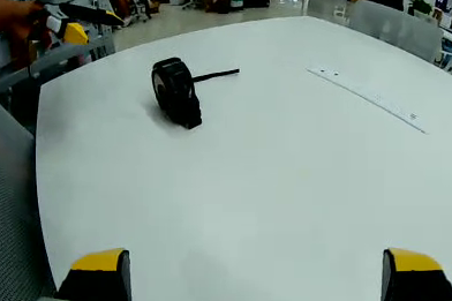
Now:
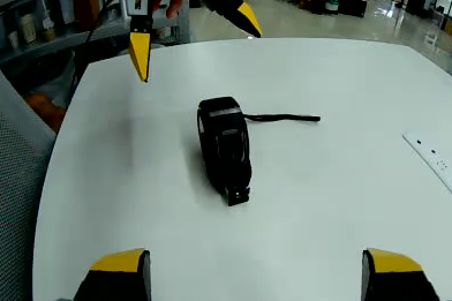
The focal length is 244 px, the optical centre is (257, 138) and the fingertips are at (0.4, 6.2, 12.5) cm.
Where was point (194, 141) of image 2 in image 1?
[150, 101]
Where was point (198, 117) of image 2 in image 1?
[154, 76]
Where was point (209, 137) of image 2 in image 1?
[165, 84]
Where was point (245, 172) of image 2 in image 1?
[195, 103]
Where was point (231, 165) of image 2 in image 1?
[184, 98]
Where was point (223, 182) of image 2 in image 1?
[180, 116]
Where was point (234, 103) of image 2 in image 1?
[180, 60]
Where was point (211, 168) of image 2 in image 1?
[169, 111]
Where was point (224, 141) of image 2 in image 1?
[177, 79]
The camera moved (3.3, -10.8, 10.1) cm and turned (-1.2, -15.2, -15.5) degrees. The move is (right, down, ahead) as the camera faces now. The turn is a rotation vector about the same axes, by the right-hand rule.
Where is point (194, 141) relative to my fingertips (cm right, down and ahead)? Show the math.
Same point in image 1: (150, 101)
Lens distortion: too large to triangulate
Depth ≈ 33.2 cm
Right of the camera = (x - centre x) · depth / focal length = (194 - 257) · 33.2 / 244 = -8.6 cm
Down from the camera = (y - centre y) · depth / focal length = (141 - 138) · 33.2 / 244 = 0.4 cm
From the fingertips = (right, down, depth) - fingertips = (-8.6, 0.4, 33.2) - (0.4, 6.2, 12.5) = (-9.0, -5.8, 20.7) cm
Between the fingers? no
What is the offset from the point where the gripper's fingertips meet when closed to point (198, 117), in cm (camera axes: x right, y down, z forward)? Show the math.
Same point in image 1: (154, 76)
Lens distortion: too large to triangulate
Depth ≈ 27.9 cm
Right of the camera = (x - centre x) · depth / focal length = (198 - 257) · 27.9 / 244 = -6.7 cm
Down from the camera = (y - centre y) · depth / focal length = (117 - 138) · 27.9 / 244 = -2.4 cm
From the fingertips = (right, down, depth) - fingertips = (-6.7, -2.4, 27.9) - (0.4, 6.2, 12.5) = (-7.1, -8.6, 15.4) cm
Between the fingers? no
